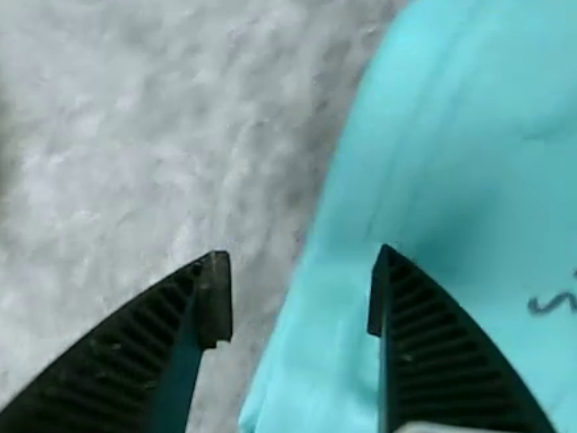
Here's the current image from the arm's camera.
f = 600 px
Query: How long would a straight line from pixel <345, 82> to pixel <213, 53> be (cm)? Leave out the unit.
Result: 3.4
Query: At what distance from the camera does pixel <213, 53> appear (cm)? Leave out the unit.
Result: 14.8
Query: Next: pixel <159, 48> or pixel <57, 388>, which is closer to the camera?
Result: pixel <57, 388>
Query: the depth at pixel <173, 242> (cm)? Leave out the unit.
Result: 16.4
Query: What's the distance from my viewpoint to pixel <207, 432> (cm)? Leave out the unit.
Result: 18.5
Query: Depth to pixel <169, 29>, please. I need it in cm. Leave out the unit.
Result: 14.7
